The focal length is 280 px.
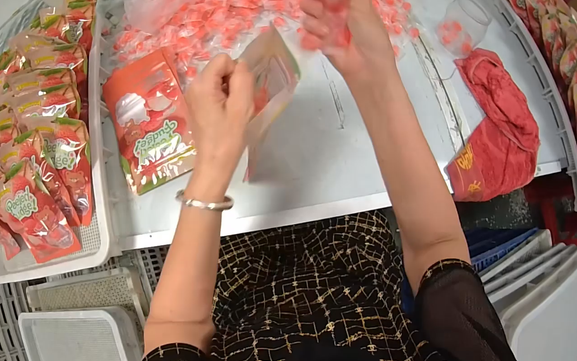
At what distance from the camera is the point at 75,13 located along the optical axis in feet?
1.30

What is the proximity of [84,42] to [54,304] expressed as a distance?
852 millimetres

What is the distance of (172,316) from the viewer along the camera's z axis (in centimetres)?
25.9

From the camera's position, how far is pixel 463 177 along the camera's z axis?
43.9 cm

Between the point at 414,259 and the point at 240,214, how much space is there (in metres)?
0.28

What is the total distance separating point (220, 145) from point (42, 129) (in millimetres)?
399

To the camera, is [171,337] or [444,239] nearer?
[171,337]

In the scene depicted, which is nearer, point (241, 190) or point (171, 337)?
point (171, 337)

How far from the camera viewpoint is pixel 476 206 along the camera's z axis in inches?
41.86

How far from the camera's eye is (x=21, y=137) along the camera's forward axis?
1.057ft

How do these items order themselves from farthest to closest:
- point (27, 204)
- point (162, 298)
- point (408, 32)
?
point (408, 32) → point (27, 204) → point (162, 298)

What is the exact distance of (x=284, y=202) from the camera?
45.4 cm

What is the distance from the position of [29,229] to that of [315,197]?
55.4 centimetres

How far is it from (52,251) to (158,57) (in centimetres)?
46.1

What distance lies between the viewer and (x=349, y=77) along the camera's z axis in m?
0.25

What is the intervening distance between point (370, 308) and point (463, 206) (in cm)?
106.4

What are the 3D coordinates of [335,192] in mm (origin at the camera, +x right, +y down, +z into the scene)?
(78, 19, 459)

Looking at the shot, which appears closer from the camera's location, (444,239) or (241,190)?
(444,239)

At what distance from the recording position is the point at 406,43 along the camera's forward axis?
49.5 centimetres

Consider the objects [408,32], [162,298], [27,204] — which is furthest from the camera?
[408,32]

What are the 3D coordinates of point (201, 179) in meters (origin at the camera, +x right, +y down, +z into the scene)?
(-0.078, -0.001, 0.242)

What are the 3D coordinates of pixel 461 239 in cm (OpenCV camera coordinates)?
(21.1, 6.2, 28.0)

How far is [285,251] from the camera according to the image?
1.896 ft
